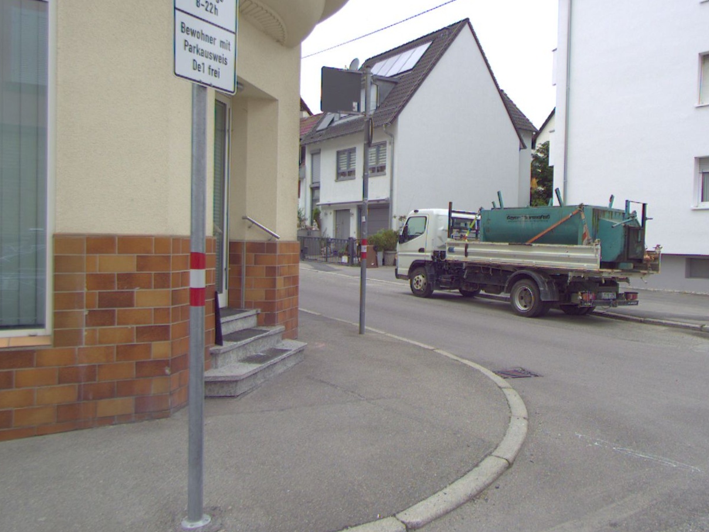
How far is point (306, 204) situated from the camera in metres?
31.6

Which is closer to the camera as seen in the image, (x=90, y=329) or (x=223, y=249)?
(x=90, y=329)

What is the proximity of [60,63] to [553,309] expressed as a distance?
10647 mm

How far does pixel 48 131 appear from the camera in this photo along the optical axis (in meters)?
3.95

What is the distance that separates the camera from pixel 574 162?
61.2 ft

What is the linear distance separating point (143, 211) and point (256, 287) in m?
2.13

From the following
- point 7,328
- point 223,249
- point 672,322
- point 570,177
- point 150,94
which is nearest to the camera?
point 7,328

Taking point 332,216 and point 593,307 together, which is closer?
point 593,307

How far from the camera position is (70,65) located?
156 inches

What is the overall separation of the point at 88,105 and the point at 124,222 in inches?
31.6

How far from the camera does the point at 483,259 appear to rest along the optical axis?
42.4 ft

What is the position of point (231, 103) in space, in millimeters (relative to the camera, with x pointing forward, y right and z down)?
(6120, -1298, -1654)

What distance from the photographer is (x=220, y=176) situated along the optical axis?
6139 millimetres

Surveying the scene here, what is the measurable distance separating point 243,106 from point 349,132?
22560 mm

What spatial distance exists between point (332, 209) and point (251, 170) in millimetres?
23536

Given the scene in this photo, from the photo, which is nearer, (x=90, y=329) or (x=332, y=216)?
(x=90, y=329)

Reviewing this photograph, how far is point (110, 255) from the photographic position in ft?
13.6

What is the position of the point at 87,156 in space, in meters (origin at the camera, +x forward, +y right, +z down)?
(4.04, -1.85, -0.73)

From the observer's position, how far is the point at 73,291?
13.1 feet

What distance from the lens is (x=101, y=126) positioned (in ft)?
13.3

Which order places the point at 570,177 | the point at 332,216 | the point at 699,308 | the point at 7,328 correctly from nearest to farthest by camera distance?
the point at 7,328
the point at 699,308
the point at 570,177
the point at 332,216

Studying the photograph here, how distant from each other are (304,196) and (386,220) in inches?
304

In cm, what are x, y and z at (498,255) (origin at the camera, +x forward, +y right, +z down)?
(1214, 307, -22)
